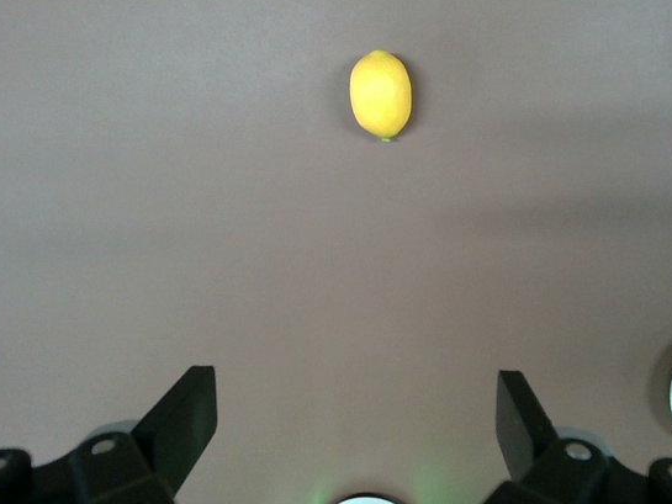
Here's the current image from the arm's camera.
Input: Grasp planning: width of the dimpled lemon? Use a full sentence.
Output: The dimpled lemon is roughly 6.0 centimeters across.
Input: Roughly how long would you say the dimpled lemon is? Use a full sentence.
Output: The maximum extent of the dimpled lemon is roughly 8.5 centimeters.
